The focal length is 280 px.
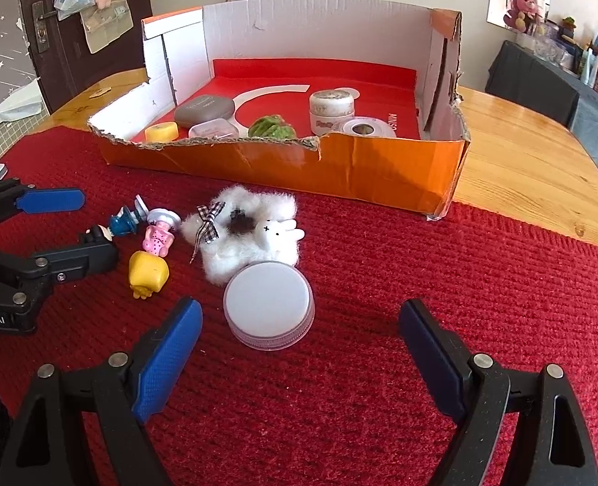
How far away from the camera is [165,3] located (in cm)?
101.3

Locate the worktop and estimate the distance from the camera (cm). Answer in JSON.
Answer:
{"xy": [526, 165], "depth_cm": 20.0}

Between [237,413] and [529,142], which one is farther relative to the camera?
[529,142]

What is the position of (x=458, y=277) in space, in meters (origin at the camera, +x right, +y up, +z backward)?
(0.081, -0.019, -0.128)

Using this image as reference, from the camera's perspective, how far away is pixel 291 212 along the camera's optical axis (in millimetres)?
150

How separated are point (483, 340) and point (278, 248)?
10.7cm

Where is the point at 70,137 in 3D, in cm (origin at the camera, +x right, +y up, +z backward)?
(-30.3, 13.3, -26.5)

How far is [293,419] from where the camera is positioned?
94 millimetres

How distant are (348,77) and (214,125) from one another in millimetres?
176

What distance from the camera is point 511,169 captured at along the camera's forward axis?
19.5 centimetres

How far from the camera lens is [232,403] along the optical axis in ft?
0.321

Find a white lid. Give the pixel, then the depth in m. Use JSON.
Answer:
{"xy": [270, 304], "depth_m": 0.108}

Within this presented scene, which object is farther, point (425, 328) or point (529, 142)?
point (529, 142)

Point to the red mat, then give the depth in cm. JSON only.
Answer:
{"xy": [439, 253], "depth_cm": 13.8}

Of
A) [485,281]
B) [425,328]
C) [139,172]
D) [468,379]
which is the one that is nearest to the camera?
[468,379]

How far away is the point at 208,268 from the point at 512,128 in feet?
1.159

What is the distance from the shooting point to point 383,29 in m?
0.226

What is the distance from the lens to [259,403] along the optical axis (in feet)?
0.321

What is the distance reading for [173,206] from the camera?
0.168 meters

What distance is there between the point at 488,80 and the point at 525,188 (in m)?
1.182
